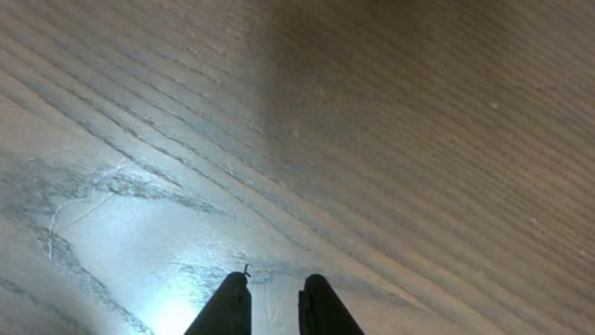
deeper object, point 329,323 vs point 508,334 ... point 508,334
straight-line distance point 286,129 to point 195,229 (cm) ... 6.1
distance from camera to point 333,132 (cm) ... 19.3
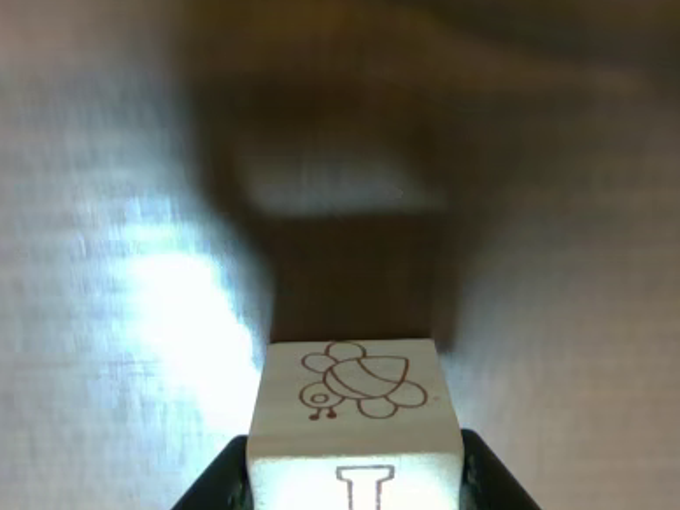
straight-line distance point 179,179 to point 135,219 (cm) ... 1.0
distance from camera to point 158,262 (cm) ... 9.6
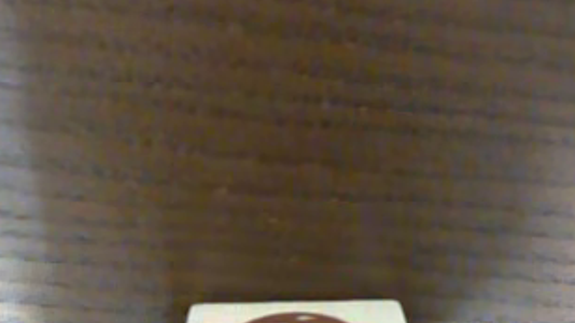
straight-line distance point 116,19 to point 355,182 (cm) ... 3.7
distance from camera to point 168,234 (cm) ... 8.5
